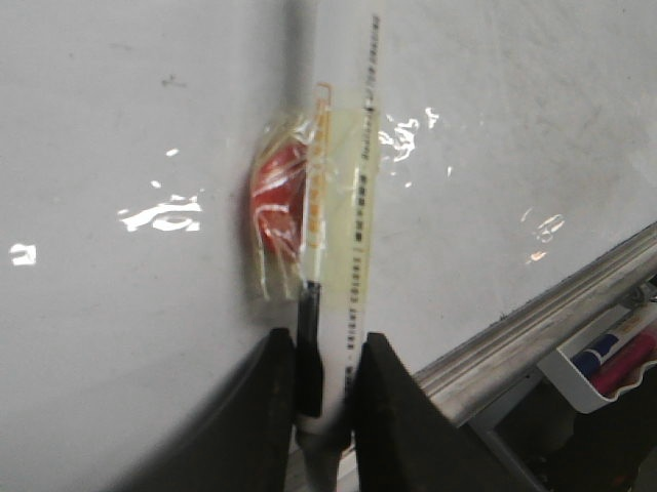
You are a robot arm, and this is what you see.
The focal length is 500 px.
* **Distance (the surface at (565, 220), the surface at (194, 277)):** 151 mm
* **less depth (the surface at (565, 220) vs the surface at (194, 277)):** the surface at (194, 277)
* **the surface at (542, 342) behind the surface at (59, 412) (depth):** 82 mm
